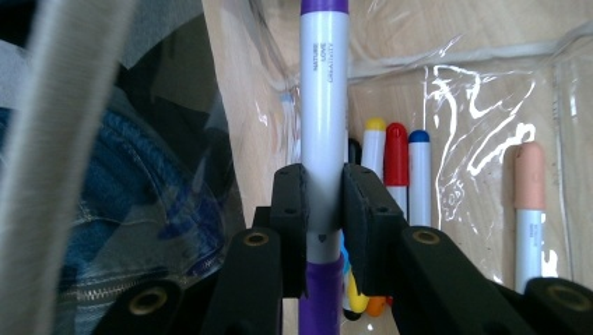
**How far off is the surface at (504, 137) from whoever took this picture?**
around 8.7 in

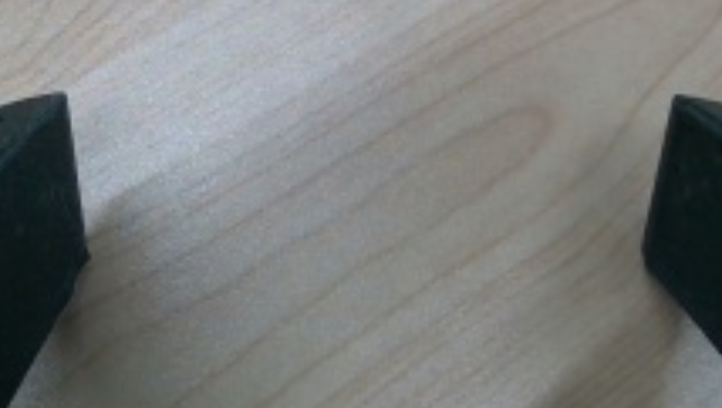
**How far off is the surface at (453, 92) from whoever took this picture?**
around 4.4 in

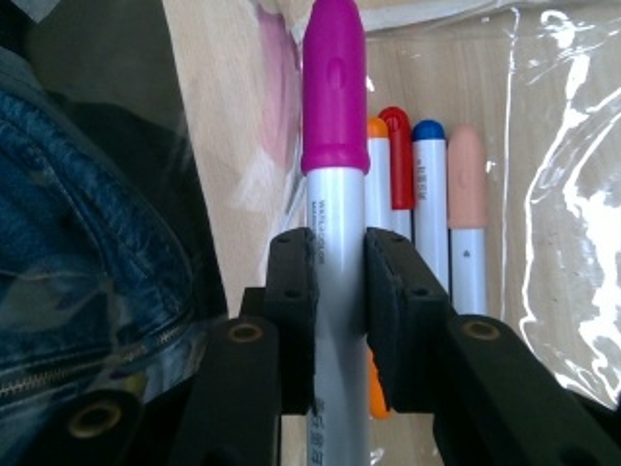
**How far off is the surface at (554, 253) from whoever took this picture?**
around 7.9 in

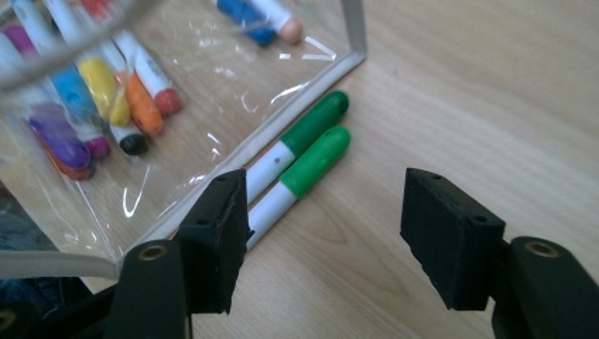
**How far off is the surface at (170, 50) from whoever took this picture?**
around 8.6 in

